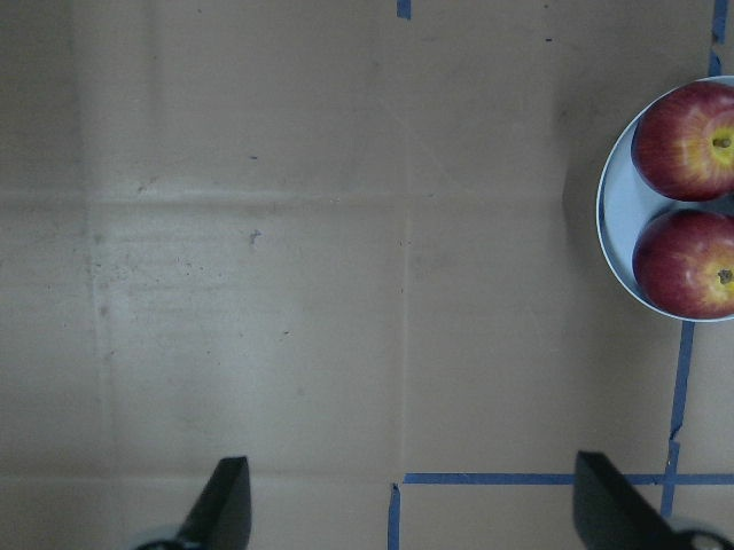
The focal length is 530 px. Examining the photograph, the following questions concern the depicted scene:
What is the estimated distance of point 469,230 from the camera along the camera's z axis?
0.41 metres

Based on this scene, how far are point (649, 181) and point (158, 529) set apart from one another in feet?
1.57

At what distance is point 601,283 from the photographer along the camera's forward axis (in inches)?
16.59

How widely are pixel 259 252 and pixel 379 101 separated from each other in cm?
14.7

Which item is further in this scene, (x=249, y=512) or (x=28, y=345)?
(x=28, y=345)

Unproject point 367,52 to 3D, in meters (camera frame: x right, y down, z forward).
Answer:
(-0.001, -0.166, 0.394)

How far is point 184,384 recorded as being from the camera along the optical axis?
0.43 metres

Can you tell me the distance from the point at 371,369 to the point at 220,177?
19.3cm

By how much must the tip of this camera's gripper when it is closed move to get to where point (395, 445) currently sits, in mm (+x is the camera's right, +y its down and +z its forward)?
(10, 83, 284)

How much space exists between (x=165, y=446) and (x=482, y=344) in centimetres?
27.5

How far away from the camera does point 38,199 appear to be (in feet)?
1.35

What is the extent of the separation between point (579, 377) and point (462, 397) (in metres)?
0.10

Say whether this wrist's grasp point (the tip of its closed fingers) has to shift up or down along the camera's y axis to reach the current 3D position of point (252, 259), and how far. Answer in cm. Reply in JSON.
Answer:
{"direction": "up", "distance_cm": 7.1}

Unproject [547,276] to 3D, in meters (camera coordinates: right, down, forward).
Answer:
(0.141, 0.000, 0.421)

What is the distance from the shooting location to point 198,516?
0.12 meters

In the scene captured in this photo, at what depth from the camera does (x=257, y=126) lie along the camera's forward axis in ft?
1.32

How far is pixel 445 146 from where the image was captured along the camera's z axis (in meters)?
0.40

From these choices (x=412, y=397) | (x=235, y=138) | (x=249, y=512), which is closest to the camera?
(x=249, y=512)

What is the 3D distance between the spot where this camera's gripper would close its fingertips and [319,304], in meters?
0.27

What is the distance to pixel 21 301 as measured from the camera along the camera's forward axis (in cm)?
42.4

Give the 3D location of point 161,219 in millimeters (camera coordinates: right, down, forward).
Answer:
(-161, -45, 414)

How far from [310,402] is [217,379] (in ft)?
0.26

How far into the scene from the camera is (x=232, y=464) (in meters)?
0.14

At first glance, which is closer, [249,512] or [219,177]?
[249,512]

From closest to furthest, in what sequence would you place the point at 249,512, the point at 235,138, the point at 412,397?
the point at 249,512
the point at 235,138
the point at 412,397

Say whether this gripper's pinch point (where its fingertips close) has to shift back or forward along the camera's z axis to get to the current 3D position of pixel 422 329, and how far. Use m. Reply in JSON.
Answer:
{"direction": "forward", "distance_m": 0.268}

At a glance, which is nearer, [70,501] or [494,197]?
[494,197]
